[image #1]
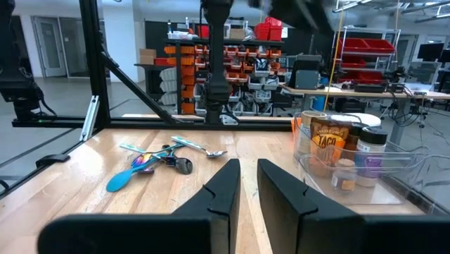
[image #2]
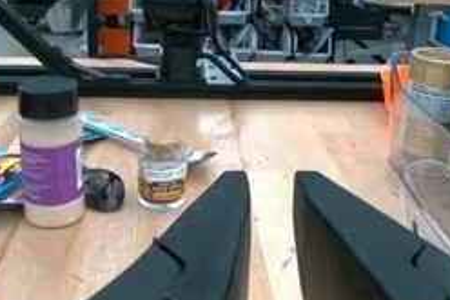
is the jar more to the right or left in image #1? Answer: right
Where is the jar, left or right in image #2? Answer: left
